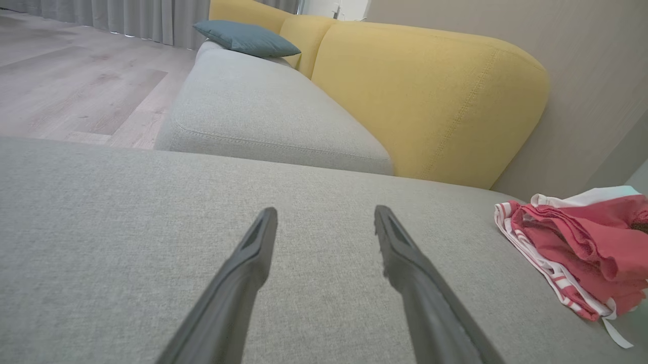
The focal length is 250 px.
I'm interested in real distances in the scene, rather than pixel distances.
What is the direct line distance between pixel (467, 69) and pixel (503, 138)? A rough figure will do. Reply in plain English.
Pixel (503, 138) lies at a distance from pixel (467, 69) of about 0.21m.
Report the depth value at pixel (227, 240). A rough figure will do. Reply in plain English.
The depth of pixel (227, 240) is 0.20m.
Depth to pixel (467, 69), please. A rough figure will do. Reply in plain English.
The depth at pixel (467, 69) is 0.55m.
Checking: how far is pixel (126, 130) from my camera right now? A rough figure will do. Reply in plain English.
The camera sees pixel (126, 130) at a depth of 1.00m.
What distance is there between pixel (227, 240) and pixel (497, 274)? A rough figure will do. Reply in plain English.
The straight-line distance between pixel (227, 240) and pixel (497, 274) is 0.28m.
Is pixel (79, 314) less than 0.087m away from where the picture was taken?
No
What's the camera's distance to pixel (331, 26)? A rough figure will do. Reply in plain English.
In camera coordinates, pixel (331, 26) has a depth of 1.31m.
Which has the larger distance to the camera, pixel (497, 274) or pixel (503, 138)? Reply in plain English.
Of pixel (497, 274) and pixel (503, 138), the camera is farther from pixel (503, 138).
